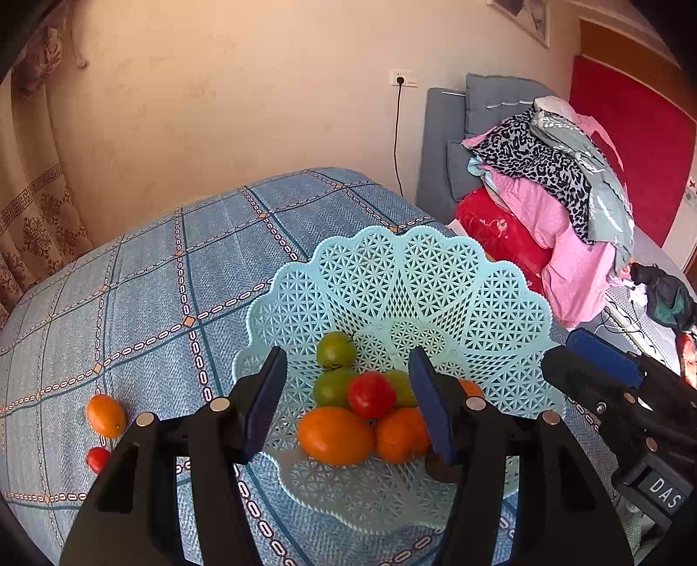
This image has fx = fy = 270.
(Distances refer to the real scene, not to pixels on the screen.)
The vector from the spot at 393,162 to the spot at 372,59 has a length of 0.581 m.
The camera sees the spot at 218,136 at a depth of 0.831 m.
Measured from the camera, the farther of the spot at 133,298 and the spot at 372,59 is the spot at 372,59.
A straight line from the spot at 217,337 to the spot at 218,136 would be 0.946 m long.
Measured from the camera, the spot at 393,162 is 1.326 m away.
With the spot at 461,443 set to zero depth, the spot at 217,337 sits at 0.159 m.
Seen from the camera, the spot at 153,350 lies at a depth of 0.205 m.
